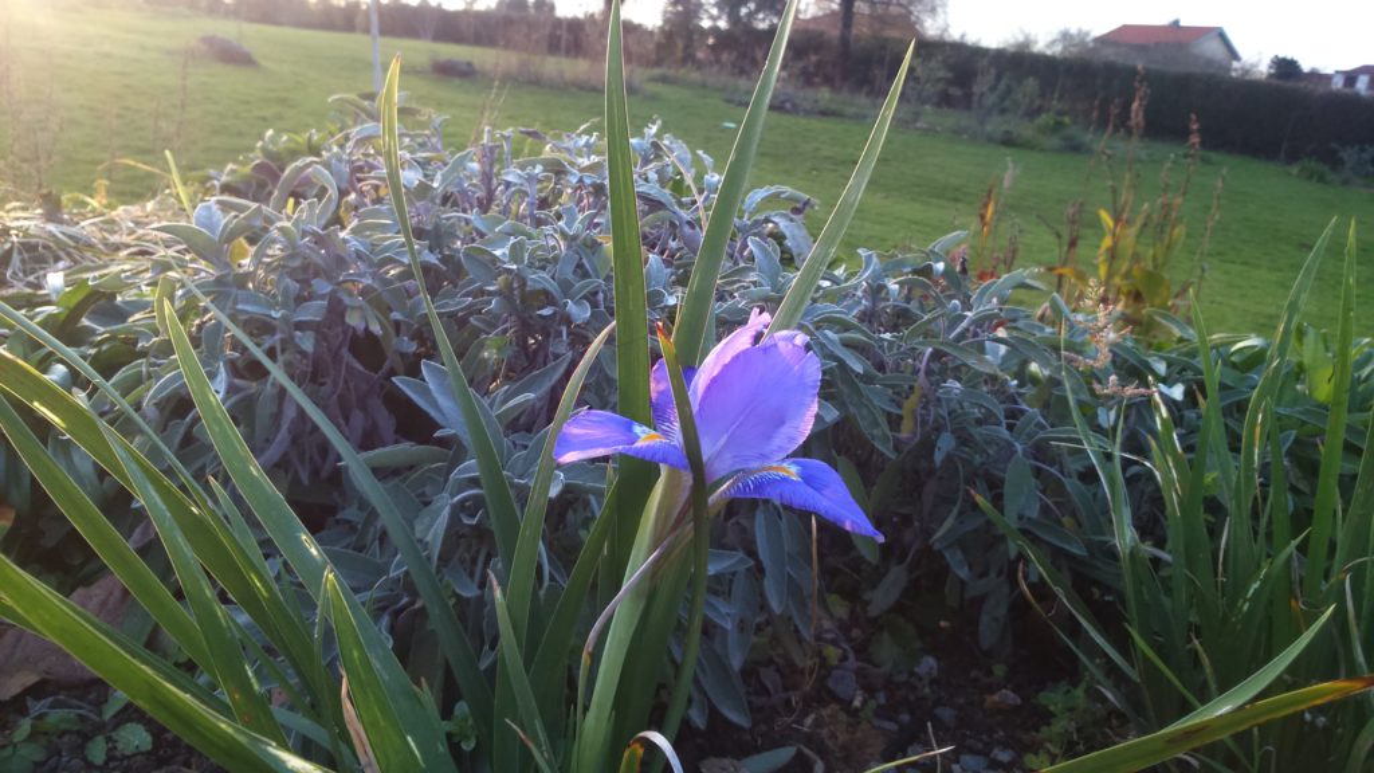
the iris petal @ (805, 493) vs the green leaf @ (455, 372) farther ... green leaf
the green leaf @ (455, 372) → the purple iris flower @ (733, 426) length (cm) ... 11.3
